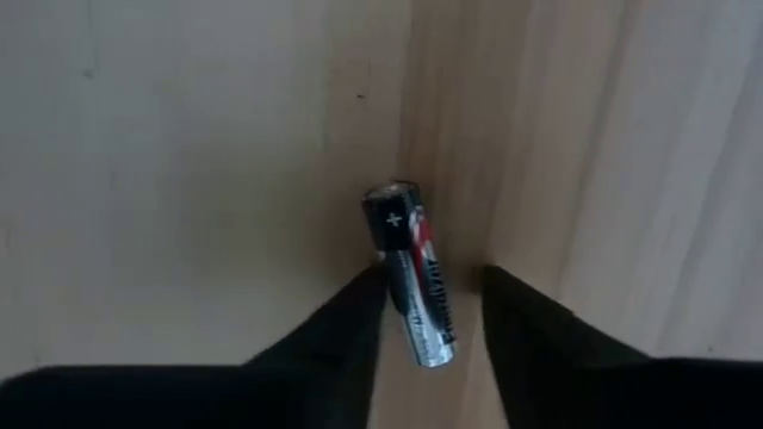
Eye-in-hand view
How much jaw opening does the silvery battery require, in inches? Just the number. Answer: 0.4
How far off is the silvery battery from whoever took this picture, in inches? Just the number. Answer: 3.3
